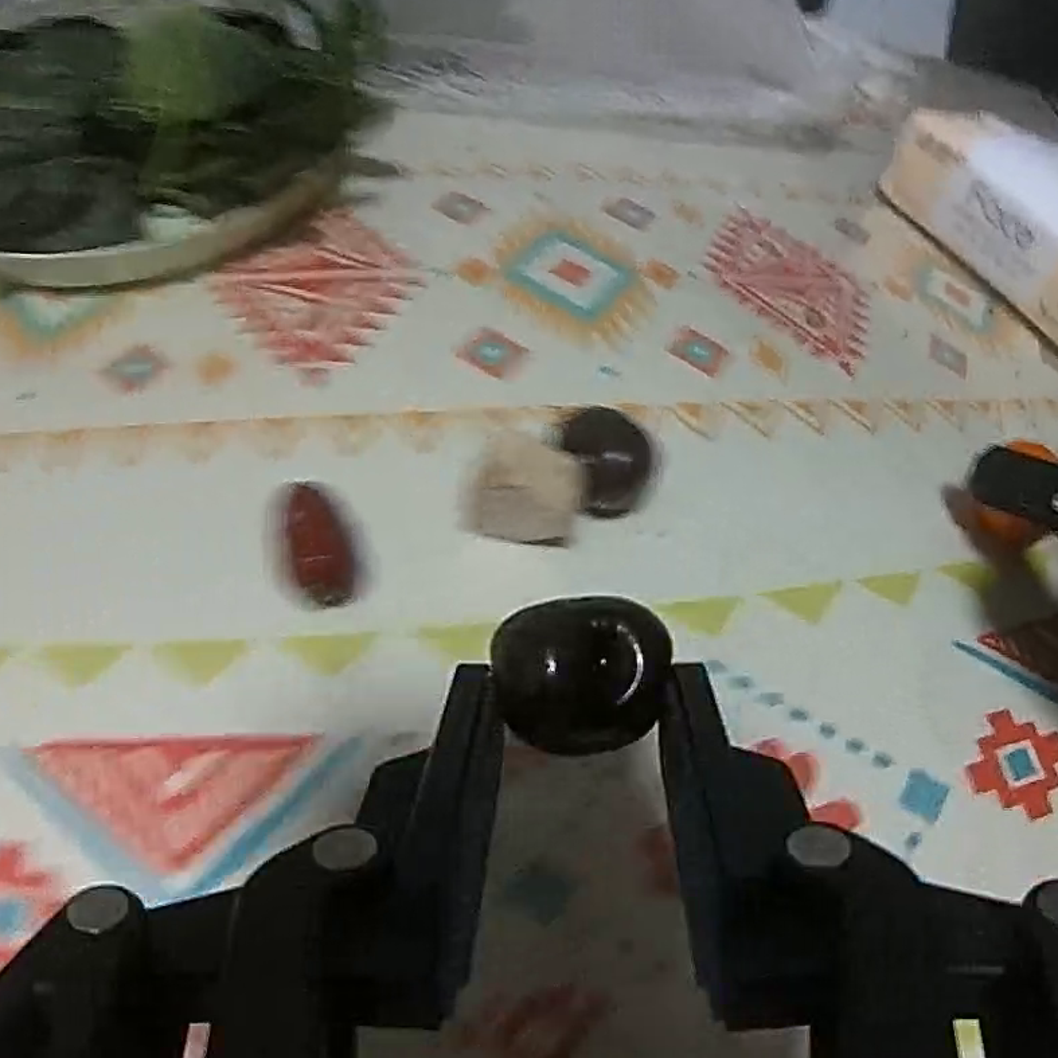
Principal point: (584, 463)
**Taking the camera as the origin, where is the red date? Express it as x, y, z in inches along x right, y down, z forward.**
(-2.3, 0.6, 7.1)

